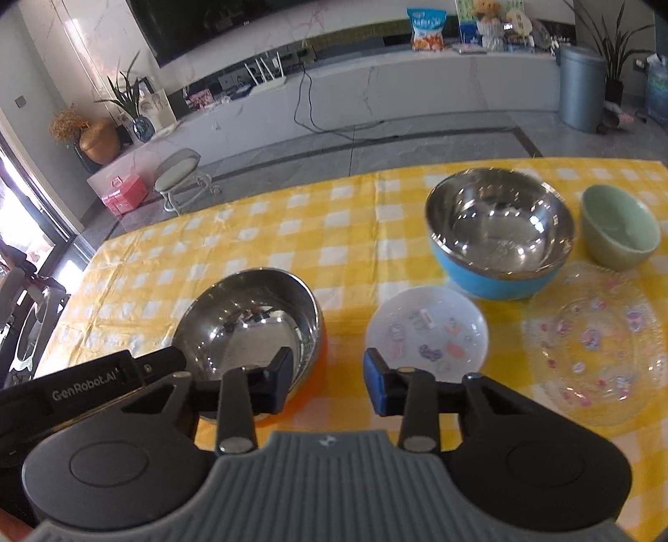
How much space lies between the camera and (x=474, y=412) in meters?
0.07

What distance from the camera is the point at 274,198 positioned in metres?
0.44

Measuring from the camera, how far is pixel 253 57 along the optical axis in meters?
1.36

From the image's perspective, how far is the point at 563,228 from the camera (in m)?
0.19

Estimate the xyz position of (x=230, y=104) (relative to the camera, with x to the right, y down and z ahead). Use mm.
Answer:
(-510, -916, 1384)

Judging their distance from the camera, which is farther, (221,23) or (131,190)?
(131,190)

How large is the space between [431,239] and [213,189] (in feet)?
4.53

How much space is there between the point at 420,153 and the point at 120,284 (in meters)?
1.11

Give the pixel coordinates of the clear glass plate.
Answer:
(597, 342)

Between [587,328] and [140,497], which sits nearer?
[140,497]

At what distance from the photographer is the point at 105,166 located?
1.73 m

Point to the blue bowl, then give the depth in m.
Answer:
(497, 238), 0.239 m

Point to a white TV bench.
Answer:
[376, 84]

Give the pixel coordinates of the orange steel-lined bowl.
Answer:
[255, 317]

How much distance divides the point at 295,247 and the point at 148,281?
24.4 centimetres

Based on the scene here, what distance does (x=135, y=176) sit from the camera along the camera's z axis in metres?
1.67

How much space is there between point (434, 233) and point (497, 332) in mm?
97

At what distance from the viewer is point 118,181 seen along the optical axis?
165.5 centimetres

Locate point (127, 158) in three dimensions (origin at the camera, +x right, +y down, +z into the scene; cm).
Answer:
(-133.7, -81.7, 165.4)

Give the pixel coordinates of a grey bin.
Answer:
(580, 92)

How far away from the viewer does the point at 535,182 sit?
0.22 metres

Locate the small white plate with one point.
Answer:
[426,329]

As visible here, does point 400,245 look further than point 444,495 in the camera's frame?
Yes
